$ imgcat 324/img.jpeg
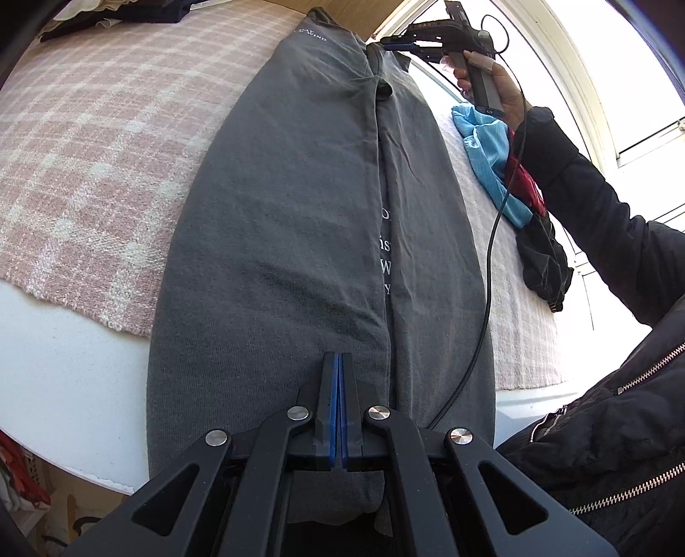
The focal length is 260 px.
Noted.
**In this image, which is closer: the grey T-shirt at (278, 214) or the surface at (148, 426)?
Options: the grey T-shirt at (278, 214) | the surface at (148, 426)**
the surface at (148, 426)

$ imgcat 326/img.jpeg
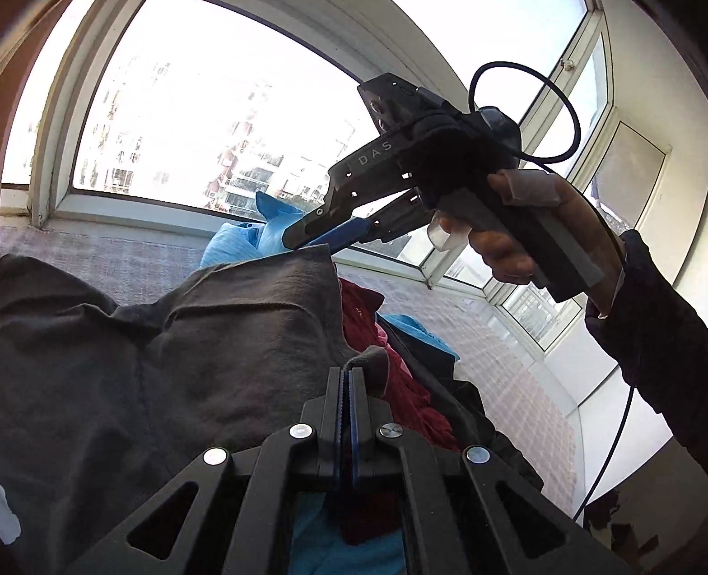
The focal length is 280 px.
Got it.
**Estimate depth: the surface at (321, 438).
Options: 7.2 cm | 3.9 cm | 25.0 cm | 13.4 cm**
7.2 cm

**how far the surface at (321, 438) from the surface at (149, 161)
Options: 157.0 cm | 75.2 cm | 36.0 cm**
36.0 cm

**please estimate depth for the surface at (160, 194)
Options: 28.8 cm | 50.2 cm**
28.8 cm

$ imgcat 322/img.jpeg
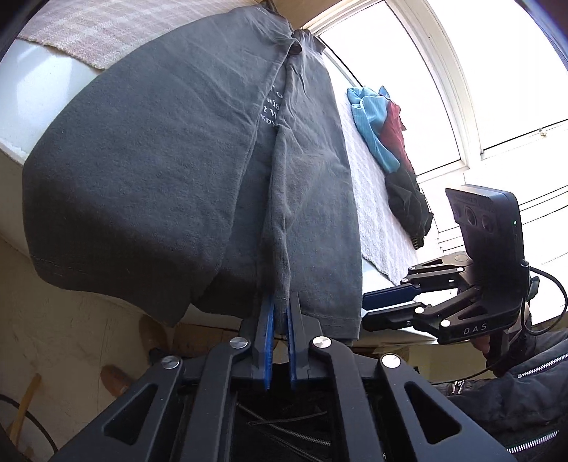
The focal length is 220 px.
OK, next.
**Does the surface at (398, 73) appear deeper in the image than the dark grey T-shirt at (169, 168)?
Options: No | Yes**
Yes

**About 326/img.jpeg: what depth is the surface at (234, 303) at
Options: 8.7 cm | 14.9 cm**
14.9 cm

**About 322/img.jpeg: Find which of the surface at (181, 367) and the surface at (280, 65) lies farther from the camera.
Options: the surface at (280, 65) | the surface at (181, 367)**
the surface at (280, 65)

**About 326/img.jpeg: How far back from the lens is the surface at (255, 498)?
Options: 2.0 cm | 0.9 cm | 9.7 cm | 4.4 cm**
4.4 cm

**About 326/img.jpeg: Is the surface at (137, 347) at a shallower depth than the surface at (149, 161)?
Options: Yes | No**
Yes

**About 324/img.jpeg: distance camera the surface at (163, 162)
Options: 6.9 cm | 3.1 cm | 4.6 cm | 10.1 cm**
10.1 cm

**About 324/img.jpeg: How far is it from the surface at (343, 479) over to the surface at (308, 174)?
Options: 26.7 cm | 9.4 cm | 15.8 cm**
15.8 cm

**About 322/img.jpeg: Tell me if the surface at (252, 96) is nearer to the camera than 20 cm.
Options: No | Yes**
Yes

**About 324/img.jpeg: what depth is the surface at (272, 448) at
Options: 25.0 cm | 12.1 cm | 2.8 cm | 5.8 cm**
5.8 cm

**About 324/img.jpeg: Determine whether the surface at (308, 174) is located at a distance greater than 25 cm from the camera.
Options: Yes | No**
No

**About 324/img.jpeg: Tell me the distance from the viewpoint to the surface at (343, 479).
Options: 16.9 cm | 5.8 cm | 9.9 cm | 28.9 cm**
9.9 cm

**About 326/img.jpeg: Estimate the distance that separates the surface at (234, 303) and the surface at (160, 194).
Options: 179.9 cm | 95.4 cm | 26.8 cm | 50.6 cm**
26.8 cm

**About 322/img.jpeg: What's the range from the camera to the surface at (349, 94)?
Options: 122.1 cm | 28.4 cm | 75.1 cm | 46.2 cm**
46.2 cm

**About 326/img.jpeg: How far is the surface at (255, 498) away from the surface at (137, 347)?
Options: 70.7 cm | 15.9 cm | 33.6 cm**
15.9 cm

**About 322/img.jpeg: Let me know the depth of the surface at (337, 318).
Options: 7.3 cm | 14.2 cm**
14.2 cm

